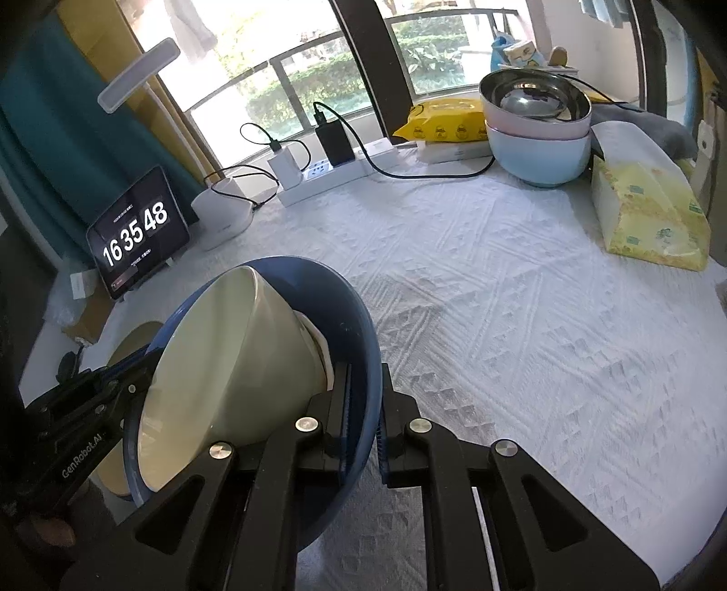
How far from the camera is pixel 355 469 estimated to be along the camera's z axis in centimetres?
7.7

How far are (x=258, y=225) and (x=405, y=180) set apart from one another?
0.220 m

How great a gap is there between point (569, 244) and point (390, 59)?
1.427 feet

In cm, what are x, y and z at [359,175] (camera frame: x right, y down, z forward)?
(-0.1, -17.3, 37.2)

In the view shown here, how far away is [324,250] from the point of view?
28.9cm

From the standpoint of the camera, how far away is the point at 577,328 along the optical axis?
5.53 inches

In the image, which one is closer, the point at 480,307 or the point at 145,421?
the point at 145,421

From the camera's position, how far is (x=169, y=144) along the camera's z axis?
1.152ft

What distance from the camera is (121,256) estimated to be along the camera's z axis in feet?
1.311

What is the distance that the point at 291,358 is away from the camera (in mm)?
97

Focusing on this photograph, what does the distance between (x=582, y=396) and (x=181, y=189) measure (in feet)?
1.987

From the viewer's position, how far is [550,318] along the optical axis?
0.504 feet

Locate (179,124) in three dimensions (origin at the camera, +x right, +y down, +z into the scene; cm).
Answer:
(-30.8, -29.6, 33.6)

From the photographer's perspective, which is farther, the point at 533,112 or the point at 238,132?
the point at 238,132

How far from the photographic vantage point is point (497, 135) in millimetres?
212

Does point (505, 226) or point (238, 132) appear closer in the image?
point (505, 226)

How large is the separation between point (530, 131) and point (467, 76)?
6.639ft

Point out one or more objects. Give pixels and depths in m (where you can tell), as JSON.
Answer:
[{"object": "blue bowl", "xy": [359, 328], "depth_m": 0.112}, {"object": "cream bowl", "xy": [236, 355]}, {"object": "tissue pack", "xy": [645, 214]}]
